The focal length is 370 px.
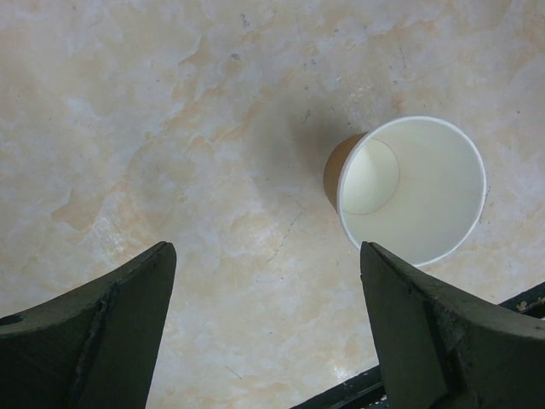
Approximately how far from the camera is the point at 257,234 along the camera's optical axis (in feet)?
0.98

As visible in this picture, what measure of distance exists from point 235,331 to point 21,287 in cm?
17.5

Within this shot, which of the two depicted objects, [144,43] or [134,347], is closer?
[134,347]

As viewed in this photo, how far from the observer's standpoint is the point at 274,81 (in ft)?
0.91

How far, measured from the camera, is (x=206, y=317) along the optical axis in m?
0.31

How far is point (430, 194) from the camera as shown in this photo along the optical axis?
256mm

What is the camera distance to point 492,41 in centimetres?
28.9

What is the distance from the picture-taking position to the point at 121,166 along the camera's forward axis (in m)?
0.28

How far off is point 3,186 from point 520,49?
41.4cm

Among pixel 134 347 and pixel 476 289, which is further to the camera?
pixel 476 289

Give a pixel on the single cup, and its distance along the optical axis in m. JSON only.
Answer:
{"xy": [416, 189], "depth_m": 0.275}

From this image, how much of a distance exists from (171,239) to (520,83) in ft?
1.01

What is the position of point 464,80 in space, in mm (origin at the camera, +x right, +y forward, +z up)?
(153, 293, 99)

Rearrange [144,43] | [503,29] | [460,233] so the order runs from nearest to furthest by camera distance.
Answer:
1. [460,233]
2. [144,43]
3. [503,29]

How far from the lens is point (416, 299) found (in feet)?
0.31

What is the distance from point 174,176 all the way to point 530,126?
29.5cm

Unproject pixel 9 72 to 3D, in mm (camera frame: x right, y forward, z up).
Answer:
(-186, 255, 94)

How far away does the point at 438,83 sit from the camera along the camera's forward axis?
29.1 centimetres
